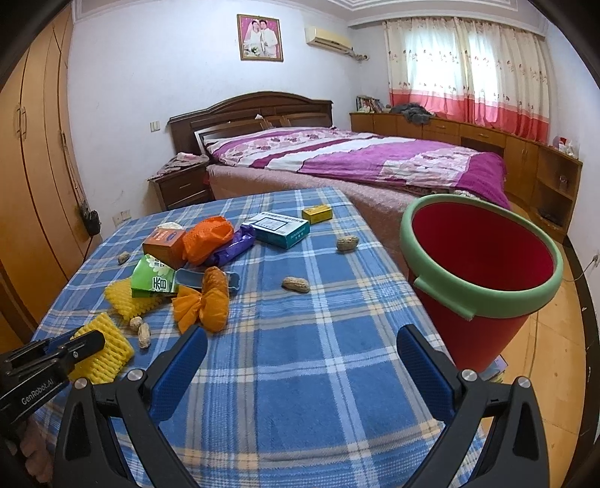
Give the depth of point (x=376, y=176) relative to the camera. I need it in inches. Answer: 30.2 inches.
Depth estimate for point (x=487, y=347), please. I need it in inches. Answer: 7.9 inches.
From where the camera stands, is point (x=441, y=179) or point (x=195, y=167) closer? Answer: Point (x=441, y=179).
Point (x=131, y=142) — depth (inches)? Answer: 53.2 inches.
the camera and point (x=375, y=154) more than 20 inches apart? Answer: Yes.
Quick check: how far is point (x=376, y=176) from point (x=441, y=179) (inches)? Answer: 9.6 inches.
